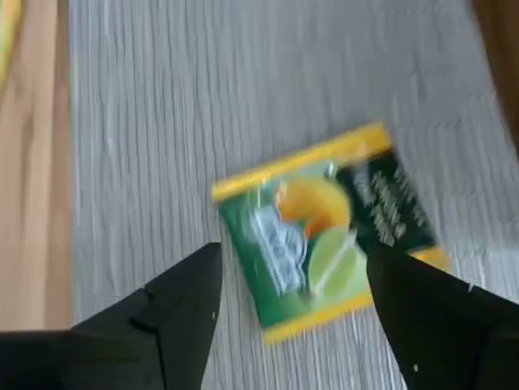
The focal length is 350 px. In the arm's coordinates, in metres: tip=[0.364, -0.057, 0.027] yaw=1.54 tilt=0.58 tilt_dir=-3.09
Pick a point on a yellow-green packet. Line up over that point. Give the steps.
Yellow-green packet: at (328, 202)
Where the gripper would land: (299, 259)
Gap right in the picture ≈ 0.012 m
Gap up in the picture ≈ 0.022 m
Picture right, in the arm's axes = (cos(yaw), sin(yaw)) = (cos(1.54), sin(1.54)) = (0.031, 1.000)
Picture up, in the arm's axes = (-sin(yaw), cos(yaw)) = (-1.000, 0.031)
Move = gap right × picture right + gap up × picture up = 0.012 × (0.031, 1.000) + 0.022 × (-1.000, 0.031) = (-0.022, 0.013) m
Target = tip + move = (0.364, -0.057) + (-0.022, 0.013) = (0.342, -0.044) m
Distance to move = √((-0.022)² + 0.013²) = 0.026 m
Lined up before the move (within 0.02 m)? 0.026 ≥ 0.02, so no
